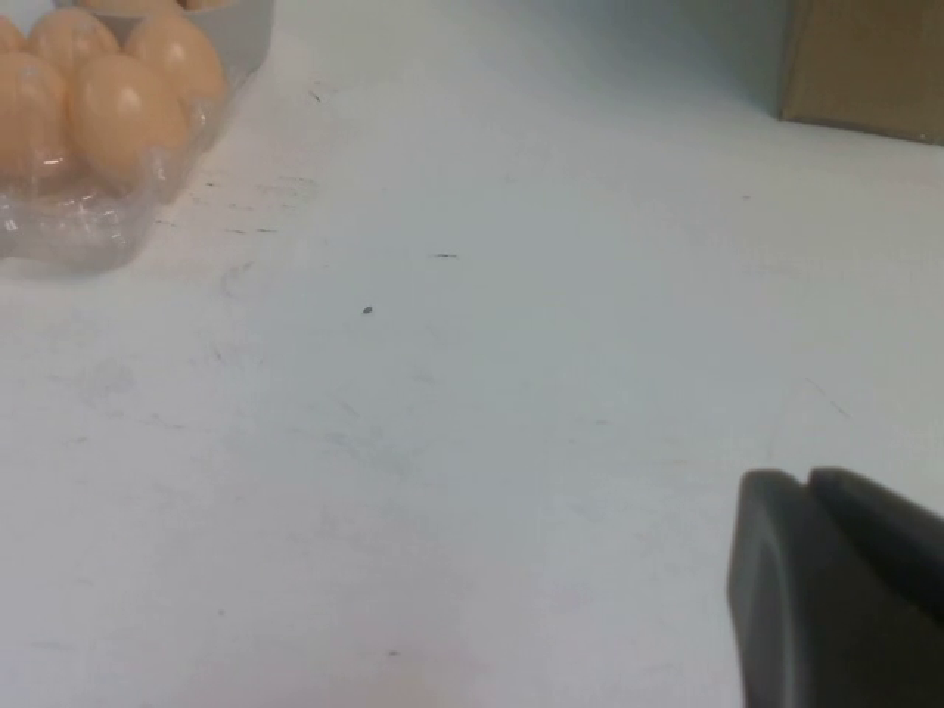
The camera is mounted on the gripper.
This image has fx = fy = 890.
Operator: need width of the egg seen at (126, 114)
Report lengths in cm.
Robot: The width across the egg seen at (126, 114) works out to 4.6 centimetres.
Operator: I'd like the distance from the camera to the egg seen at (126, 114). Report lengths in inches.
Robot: The camera is separated from the egg seen at (126, 114) by 14.5 inches.
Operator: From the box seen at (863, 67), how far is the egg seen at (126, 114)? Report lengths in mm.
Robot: In the real scene, the box seen at (863, 67) and the egg seen at (126, 114) are separated by 333 millimetres, point to point.
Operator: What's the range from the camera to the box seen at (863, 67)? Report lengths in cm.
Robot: In camera coordinates, the box seen at (863, 67) has a depth of 42.2 centimetres.
